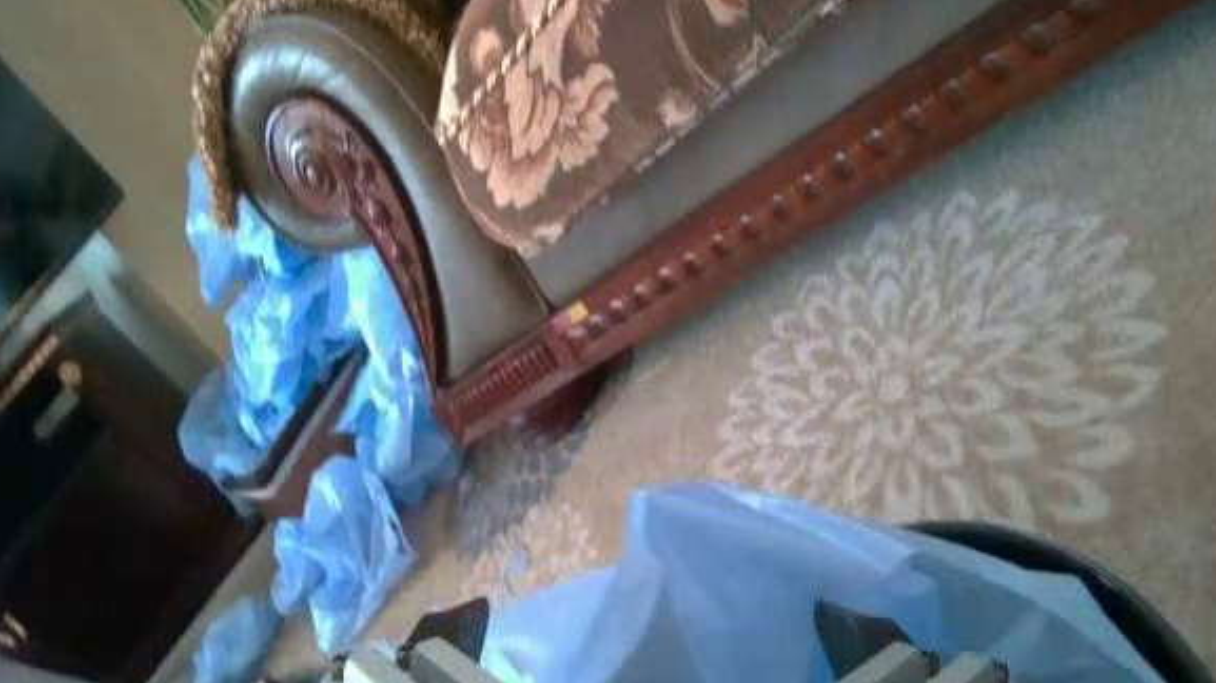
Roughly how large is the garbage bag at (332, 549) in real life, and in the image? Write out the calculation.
Actual span: about 21.8 cm
Edge pixels: (294, 520), (389, 592)
Apparent span = sqrt((389 - 294)^2 + (592 - 520)^2) = 119 px
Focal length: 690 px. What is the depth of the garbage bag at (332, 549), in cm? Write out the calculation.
Depth = focal length * actual span / apparent span = 690 * 21.8 / 119 = 126.4 cm
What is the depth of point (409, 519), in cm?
130.5
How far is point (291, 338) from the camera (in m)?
1.36
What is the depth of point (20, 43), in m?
1.79
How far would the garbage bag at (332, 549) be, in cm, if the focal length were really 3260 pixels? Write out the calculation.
Depth = focal length * actual span / apparent span = 3260 * 21.8 / 119 = 597.2 cm
